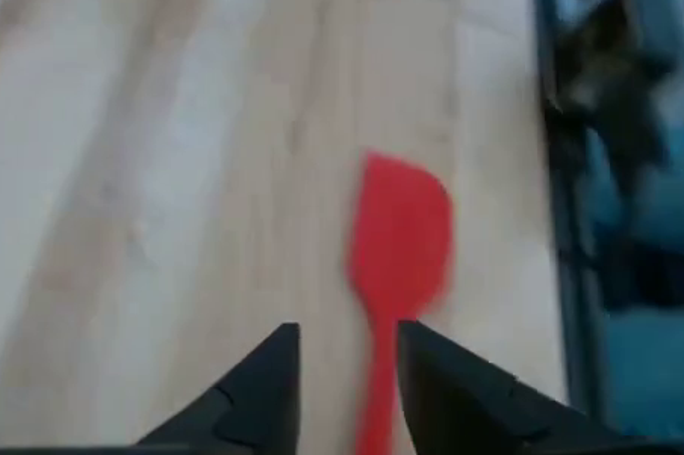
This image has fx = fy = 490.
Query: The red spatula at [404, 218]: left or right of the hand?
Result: Right, no doubt.
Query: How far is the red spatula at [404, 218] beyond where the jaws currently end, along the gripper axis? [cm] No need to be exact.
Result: Approximately 8 centimeters.
